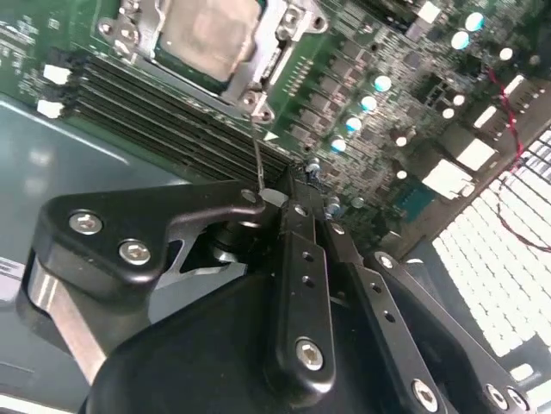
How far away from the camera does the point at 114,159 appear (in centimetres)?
20.4

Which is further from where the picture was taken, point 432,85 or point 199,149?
point 199,149

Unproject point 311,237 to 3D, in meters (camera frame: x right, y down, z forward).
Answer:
(0.012, 0.010, 0.108)

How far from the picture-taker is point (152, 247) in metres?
0.072

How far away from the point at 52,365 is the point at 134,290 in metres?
0.255

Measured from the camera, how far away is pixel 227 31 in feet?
0.553

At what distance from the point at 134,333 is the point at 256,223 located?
0.172ft

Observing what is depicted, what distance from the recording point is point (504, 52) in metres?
0.167

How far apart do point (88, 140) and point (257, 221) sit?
14.8 centimetres

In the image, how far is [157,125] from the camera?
7.95 inches

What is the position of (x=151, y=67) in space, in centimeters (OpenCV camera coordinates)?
(-6.6, -7.4, 18.4)

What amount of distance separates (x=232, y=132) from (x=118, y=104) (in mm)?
66

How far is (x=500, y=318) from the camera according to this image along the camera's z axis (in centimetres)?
14.4

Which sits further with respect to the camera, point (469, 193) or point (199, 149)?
point (199, 149)

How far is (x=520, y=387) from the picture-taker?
0.273 ft

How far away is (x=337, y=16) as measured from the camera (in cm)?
17.0

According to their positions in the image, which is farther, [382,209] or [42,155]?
[382,209]

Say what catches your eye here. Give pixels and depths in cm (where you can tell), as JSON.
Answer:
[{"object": "chip", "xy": [211, 35], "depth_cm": 16.9}, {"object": "thin wire lever", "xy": [257, 155]}, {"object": "flat-lying cover", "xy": [232, 85], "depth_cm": 18.4}]
